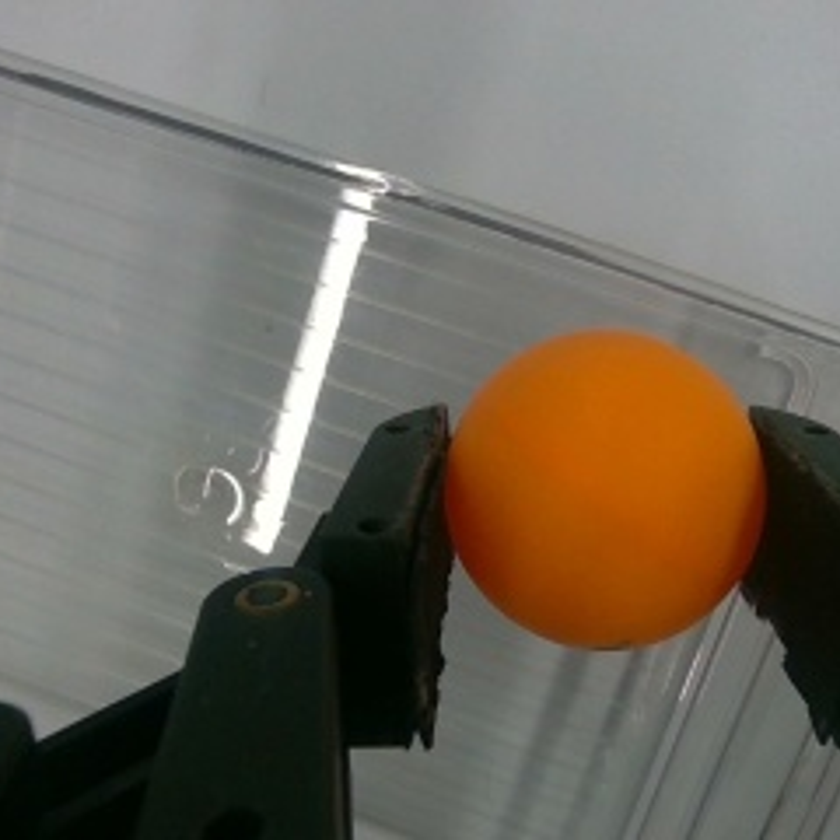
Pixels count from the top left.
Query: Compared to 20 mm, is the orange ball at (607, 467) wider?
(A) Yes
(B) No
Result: A
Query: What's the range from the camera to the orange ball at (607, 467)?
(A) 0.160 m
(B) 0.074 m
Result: B
